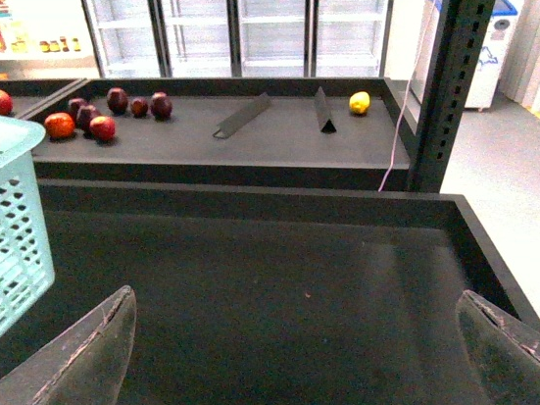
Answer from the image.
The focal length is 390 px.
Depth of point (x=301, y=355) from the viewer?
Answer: 54.1 centimeters or so.
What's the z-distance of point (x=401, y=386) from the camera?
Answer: I'd say 49.7 centimeters.
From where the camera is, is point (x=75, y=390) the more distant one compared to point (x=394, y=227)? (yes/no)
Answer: no
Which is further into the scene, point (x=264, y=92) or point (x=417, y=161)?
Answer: Point (x=264, y=92) is further.
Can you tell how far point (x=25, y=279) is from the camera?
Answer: Roughly 38.4 centimeters from the viewpoint.
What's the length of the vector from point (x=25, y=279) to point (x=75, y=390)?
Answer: Looks like 37.9 centimeters.
